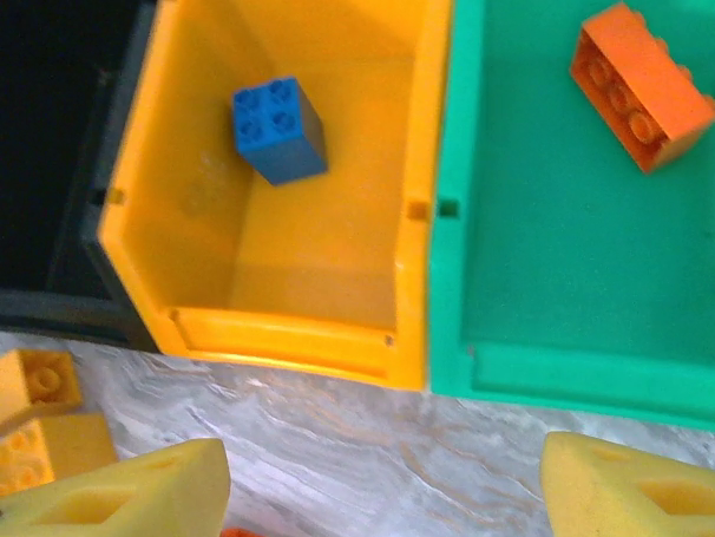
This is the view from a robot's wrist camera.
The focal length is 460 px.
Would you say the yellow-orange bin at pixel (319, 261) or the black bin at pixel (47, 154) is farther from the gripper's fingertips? black bin
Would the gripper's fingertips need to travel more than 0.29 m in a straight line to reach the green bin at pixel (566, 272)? No.
